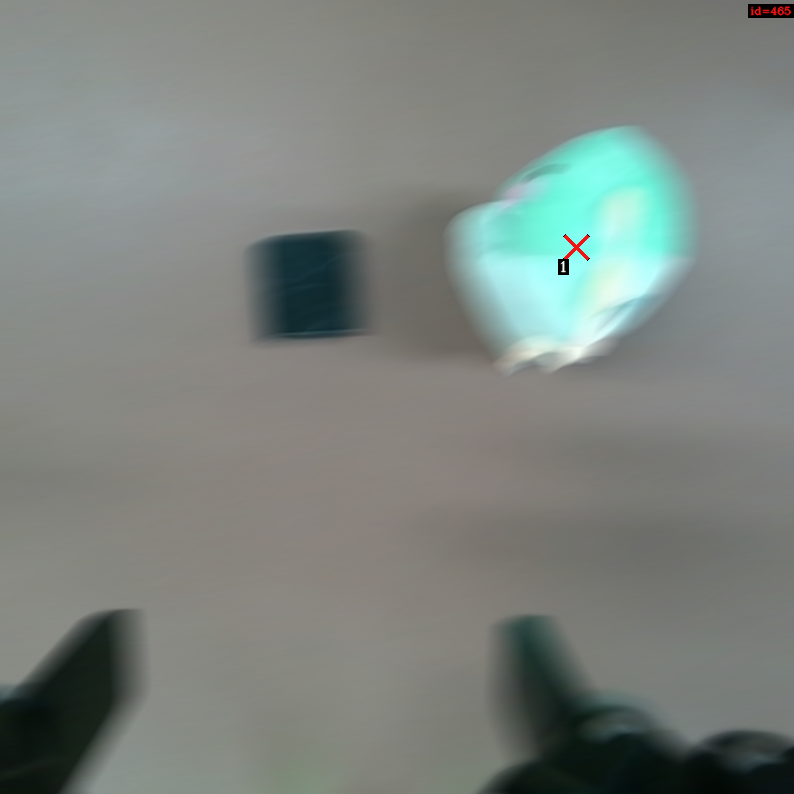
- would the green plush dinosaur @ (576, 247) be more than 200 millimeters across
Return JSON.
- {"estimate": false}
